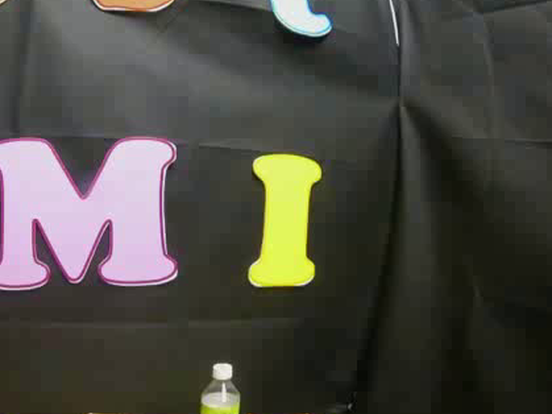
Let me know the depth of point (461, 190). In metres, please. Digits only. 0.977
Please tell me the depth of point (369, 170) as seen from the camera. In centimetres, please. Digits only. 103.6
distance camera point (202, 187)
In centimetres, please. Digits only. 82.4
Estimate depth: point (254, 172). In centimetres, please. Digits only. 88.3
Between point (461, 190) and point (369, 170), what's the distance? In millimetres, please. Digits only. 236
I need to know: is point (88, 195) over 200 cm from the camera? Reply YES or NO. NO
